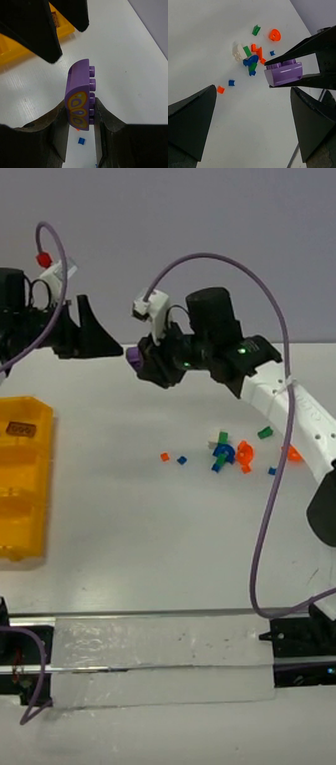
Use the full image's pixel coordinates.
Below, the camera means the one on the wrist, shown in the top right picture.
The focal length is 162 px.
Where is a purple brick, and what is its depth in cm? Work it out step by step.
Location: (284, 73)
Opposite edges: (266, 77), (302, 68)
Apparent size = sqrt((302 - 266)^2 + (77 - 68)^2) = 37 px
Actual size: about 4.0 cm
Depth = focal length * actual size / apparent size = 162 * 4.0 / 37 = 17.5 cm
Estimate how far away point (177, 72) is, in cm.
38.4
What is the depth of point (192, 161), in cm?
10.0
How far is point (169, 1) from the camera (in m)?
0.404
